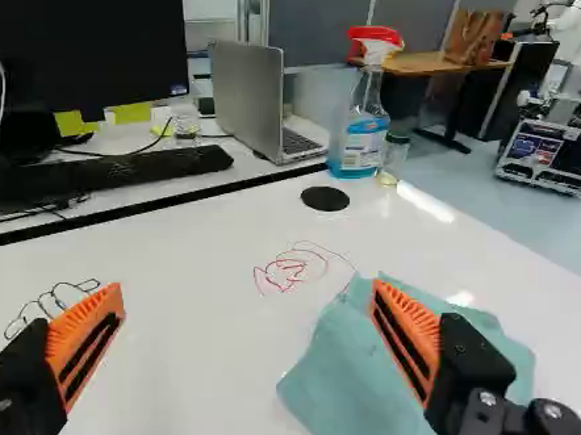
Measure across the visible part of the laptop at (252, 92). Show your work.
True span ≈ 31.2 cm
Endpoints: (224, 41), (290, 160)
Span in pixels = √((290 - 224)² + (160 - 41)²) = 136 px
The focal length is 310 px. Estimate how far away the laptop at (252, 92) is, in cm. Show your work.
Distance from the camera = focal length · true span / span in pixels = 310 · 31.2 / 136 = 71.1 cm
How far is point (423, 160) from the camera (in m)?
2.564
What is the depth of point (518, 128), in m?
2.056
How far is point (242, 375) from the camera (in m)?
0.315
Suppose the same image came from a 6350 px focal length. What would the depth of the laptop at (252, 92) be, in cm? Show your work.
Distance from the camera = focal length · true span / span in pixels = 6350 · 31.2 / 136 = 1456.8 cm
